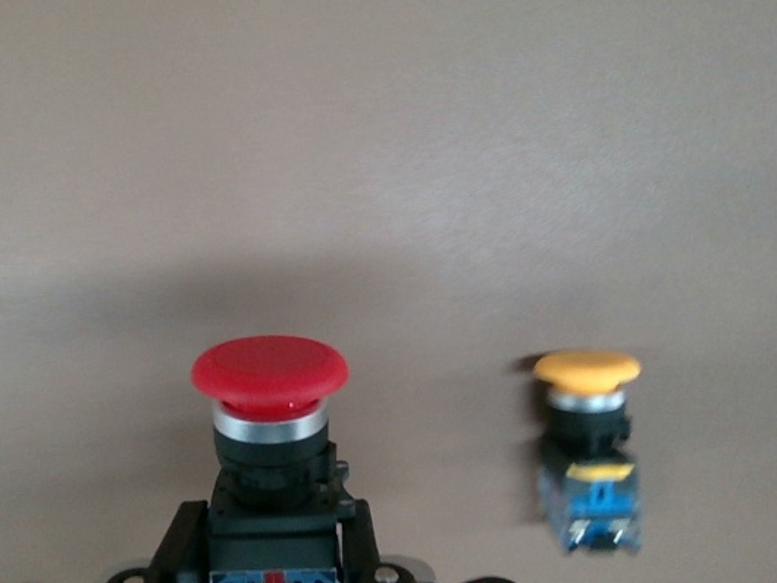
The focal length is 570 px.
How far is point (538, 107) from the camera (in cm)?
23.6
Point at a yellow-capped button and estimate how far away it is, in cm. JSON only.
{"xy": [586, 373], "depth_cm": 22.4}
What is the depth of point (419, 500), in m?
0.264
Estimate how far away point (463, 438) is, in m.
0.259
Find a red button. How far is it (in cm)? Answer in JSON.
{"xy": [269, 379], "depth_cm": 13.8}
